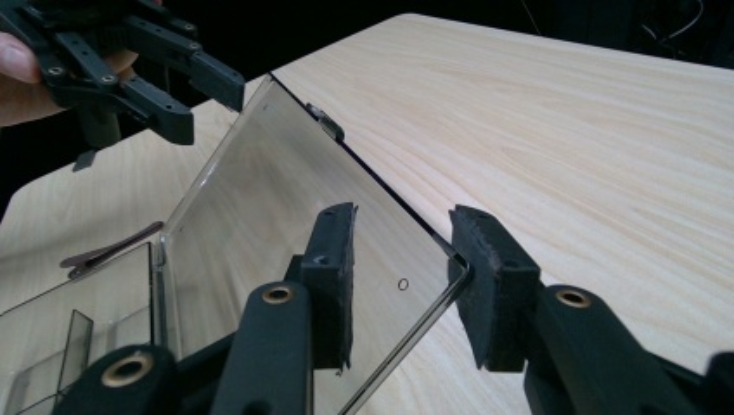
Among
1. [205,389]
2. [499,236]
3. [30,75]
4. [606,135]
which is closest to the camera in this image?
[205,389]

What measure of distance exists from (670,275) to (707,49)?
55.83 inches

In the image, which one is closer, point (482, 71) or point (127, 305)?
point (127, 305)

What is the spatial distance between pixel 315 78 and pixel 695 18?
132.2cm

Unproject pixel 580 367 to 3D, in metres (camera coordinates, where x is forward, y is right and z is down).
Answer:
(0.053, 0.030, 0.023)

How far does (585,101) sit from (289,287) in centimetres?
32.7

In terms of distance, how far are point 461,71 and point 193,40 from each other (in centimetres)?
26.8

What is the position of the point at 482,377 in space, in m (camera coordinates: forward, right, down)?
(0.170, 0.052, 0.078)

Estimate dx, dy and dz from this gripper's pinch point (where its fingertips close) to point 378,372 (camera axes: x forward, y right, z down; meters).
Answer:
(-0.026, -0.006, 0.031)

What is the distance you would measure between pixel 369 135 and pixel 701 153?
0.792ft

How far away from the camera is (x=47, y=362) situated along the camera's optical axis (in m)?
0.24

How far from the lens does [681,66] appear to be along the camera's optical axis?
313 mm

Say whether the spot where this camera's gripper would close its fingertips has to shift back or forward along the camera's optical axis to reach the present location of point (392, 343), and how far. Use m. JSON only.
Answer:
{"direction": "back", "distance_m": 0.027}

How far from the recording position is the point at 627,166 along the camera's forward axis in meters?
0.24

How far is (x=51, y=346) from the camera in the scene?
24.9cm

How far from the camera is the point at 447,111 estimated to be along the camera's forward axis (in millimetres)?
349

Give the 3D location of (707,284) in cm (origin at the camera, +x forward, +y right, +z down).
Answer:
(17.6, 16.1, 3.6)

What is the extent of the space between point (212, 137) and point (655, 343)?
1.412ft

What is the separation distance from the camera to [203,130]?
45.3cm

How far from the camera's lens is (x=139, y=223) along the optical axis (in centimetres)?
33.6

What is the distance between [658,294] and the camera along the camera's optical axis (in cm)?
17.8

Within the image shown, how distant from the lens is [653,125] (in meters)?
0.27

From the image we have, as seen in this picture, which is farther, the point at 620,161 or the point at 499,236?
the point at 620,161

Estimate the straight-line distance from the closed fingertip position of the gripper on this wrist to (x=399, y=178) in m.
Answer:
0.18

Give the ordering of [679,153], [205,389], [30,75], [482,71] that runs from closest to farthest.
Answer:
[205,389] < [30,75] < [679,153] < [482,71]

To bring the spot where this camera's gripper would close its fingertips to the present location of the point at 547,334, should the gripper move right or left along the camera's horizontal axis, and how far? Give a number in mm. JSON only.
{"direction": "right", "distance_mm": 22}

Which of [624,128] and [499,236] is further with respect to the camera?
[624,128]
